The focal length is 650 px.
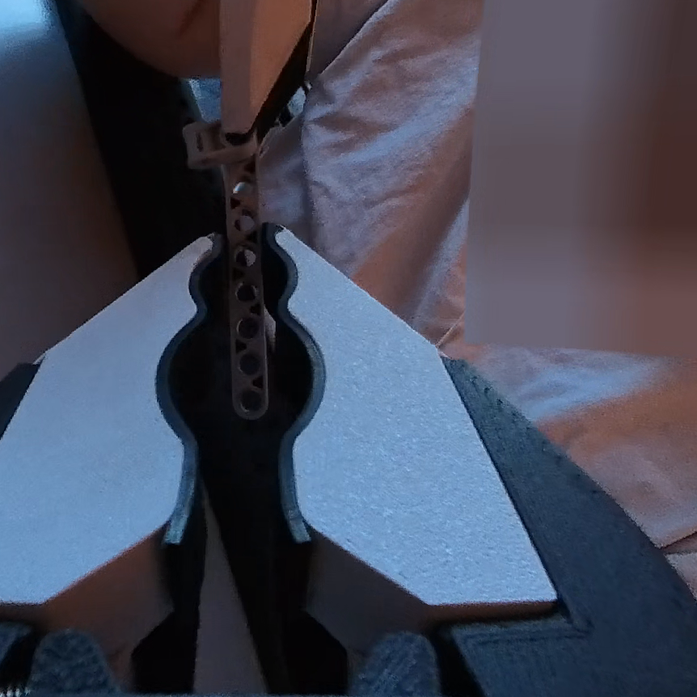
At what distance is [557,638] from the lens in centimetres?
6.8

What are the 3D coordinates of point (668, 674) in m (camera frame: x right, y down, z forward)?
(0.027, 0.028, 0.066)

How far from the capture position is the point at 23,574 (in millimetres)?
64

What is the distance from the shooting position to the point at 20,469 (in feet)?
0.245

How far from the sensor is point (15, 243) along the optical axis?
28.2cm

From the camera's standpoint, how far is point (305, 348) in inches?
3.90

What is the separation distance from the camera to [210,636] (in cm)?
29.3

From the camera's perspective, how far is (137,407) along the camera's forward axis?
0.278 ft

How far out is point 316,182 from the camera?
356 millimetres

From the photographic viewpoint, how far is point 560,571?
0.073 meters
